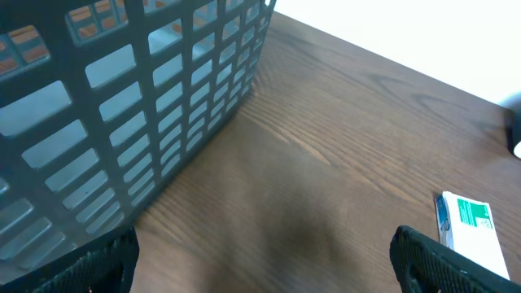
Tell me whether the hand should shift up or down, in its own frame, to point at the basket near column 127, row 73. up
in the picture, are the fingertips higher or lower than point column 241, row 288 higher
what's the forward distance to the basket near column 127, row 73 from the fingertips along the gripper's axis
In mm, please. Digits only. 64
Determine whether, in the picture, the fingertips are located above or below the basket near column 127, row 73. below
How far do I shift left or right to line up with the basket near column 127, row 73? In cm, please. left 6.7
